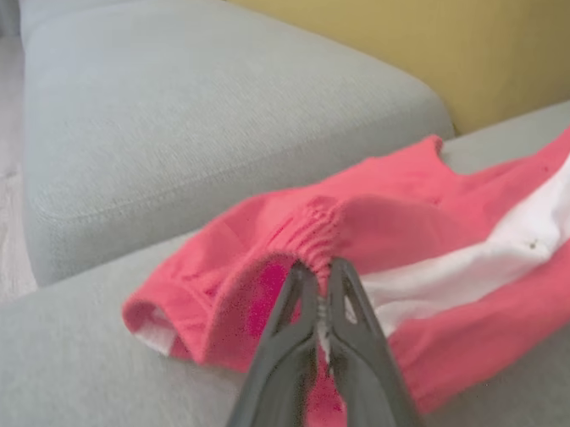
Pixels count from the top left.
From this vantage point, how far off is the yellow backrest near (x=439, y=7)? 584 mm.
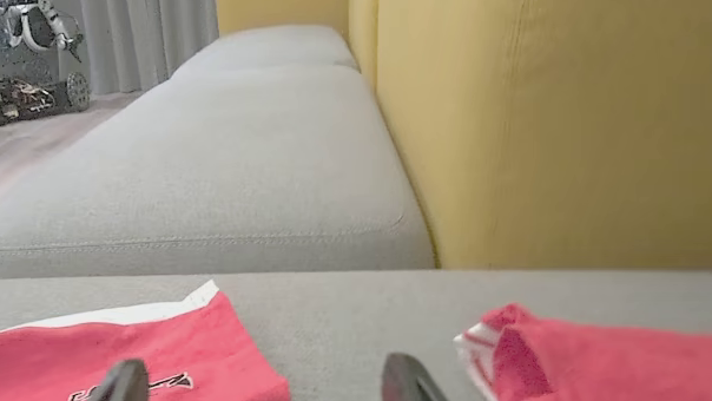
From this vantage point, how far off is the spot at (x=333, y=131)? 894 mm.
